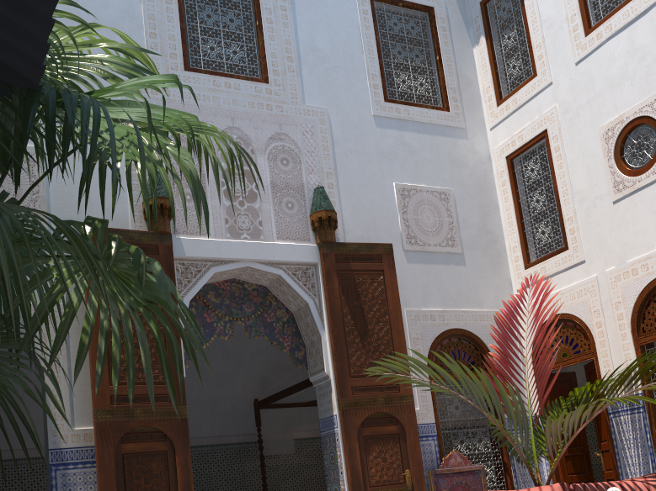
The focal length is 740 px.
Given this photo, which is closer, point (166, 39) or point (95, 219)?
point (95, 219)

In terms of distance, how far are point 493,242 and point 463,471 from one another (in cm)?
196

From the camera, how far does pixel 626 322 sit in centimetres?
509

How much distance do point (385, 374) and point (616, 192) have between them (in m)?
2.05

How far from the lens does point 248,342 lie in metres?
7.89

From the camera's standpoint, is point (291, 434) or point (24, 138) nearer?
point (24, 138)

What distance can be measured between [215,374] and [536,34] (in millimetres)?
4293

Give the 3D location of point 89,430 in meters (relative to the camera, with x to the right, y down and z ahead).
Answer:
(-1.41, 1.08, 4.19)

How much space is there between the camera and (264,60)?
575cm

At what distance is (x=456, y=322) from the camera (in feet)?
18.8

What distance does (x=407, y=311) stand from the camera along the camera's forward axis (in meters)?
5.55

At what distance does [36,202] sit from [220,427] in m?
3.61

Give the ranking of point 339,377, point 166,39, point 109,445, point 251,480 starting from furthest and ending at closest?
point 251,480
point 166,39
point 339,377
point 109,445

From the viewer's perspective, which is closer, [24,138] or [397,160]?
[24,138]

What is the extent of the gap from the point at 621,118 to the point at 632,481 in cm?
255

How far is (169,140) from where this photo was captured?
3574 mm

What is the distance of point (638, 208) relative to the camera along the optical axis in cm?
512

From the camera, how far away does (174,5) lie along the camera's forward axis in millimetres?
5545

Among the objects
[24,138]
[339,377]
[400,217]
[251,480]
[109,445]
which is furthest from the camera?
[251,480]

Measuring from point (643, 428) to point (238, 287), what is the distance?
2928 mm

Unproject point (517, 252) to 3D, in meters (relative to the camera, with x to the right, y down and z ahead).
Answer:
(1.53, 0.07, 6.10)

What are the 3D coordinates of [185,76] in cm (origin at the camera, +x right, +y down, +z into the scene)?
(-99, -116, 538)

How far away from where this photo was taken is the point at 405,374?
17.1 feet
